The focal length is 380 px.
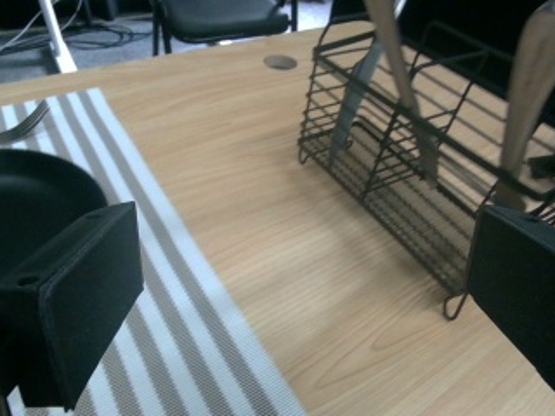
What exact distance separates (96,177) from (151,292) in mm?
141

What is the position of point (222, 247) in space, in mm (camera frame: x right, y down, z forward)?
(-45, 32, 308)

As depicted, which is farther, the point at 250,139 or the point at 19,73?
the point at 19,73

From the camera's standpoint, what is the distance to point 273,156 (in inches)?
15.55

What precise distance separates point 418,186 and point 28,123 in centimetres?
40.5

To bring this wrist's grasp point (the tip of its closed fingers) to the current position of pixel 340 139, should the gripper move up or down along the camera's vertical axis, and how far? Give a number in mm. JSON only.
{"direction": "up", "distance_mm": 70}

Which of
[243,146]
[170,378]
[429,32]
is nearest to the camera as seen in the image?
[170,378]

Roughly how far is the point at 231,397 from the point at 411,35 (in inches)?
66.26

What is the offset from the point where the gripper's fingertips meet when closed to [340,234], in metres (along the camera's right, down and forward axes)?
(0.048, 0.016, 0.215)

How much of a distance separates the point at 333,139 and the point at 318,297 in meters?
0.145

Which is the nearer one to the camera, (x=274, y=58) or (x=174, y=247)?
(x=174, y=247)

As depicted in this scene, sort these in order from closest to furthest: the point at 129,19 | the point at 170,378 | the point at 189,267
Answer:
the point at 170,378
the point at 189,267
the point at 129,19

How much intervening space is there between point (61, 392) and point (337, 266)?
0.261m

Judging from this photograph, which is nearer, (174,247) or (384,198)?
(174,247)

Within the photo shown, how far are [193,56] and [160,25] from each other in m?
0.640

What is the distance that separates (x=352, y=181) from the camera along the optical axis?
1.242 ft

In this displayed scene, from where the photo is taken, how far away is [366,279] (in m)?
0.300

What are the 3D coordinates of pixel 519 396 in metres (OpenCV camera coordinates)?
(0.159, 0.123, 0.248)

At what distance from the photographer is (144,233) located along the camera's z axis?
31.0 centimetres

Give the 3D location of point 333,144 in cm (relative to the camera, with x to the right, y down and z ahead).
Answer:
(5.1, -5.8, 34.7)

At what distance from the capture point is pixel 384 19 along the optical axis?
0.604 feet

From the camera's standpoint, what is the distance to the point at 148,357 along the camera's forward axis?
24.1 centimetres

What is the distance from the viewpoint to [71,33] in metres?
1.862

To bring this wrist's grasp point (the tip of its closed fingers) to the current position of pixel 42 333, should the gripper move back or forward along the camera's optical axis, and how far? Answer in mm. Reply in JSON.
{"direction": "back", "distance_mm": 57}

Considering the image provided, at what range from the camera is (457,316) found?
276 mm

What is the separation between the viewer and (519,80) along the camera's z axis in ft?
0.466

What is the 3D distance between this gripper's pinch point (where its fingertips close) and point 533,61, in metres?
0.100
